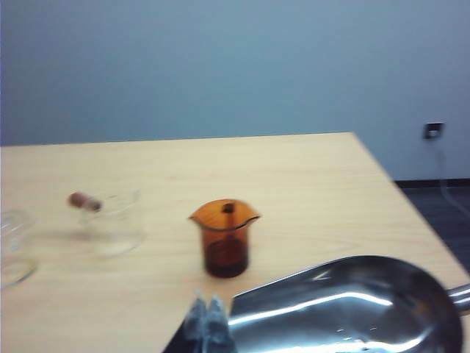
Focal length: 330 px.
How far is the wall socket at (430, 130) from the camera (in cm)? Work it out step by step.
Physical size ≈ 11.2 cm
Edge pixels: (423, 130), (442, 130)
Size in pixels = 442 - 423 = 19 px
Distance = focal length × physical size / size in pixels = 330 × 11.2 / 19 = 194.5 cm
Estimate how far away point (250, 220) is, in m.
0.324
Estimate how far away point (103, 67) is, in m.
1.710
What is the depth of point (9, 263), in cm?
37.3
